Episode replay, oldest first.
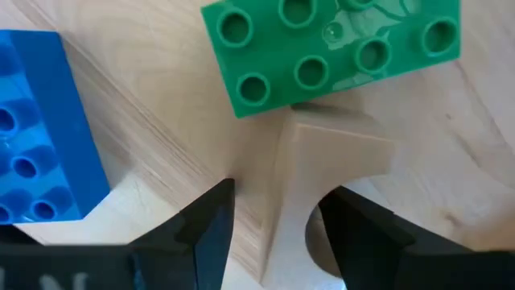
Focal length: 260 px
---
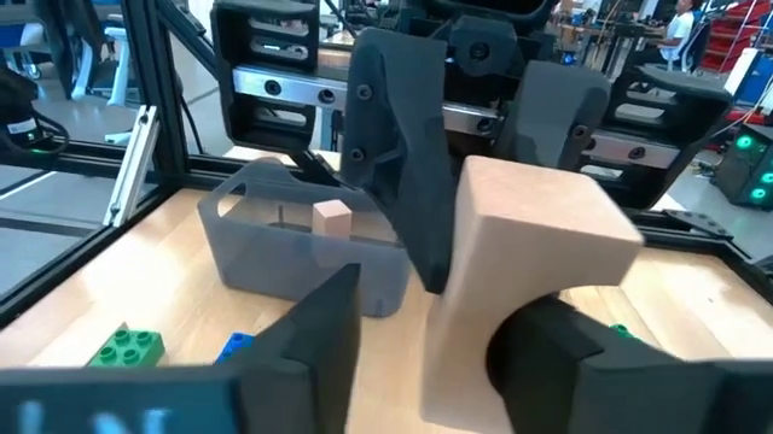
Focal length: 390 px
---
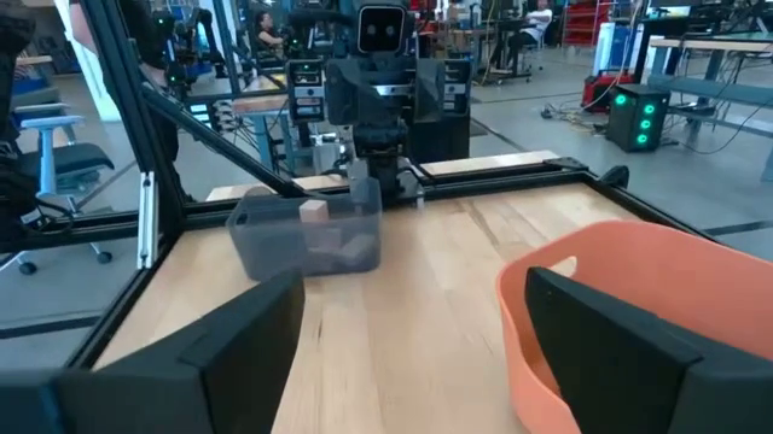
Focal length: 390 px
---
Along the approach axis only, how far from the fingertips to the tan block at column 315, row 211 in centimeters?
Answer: 40.5
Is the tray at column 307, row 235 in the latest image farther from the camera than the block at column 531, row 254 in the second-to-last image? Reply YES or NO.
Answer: YES
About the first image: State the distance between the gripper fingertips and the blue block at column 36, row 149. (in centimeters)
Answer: 8.9
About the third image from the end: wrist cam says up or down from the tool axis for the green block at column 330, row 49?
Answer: up
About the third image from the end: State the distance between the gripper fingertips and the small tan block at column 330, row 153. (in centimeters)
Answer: 3.7
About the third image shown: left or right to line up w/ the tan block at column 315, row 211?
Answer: left
